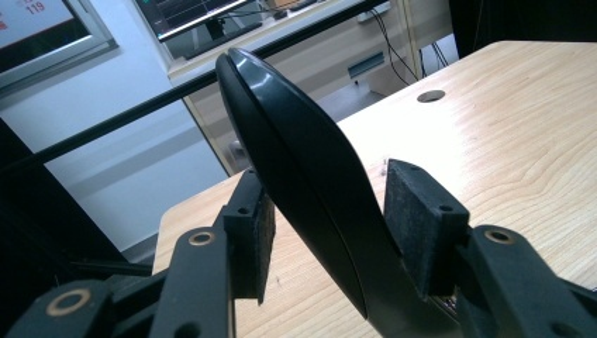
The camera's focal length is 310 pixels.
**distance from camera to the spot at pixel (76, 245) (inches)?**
~48.9 inches

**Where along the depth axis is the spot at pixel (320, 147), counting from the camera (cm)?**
~7.4 centimetres

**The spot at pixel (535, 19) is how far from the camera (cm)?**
~125.5 centimetres

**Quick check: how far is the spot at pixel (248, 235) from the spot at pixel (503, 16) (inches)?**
~65.0 inches

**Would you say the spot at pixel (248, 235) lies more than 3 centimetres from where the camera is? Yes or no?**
Yes

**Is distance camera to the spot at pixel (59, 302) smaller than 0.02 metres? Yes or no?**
No

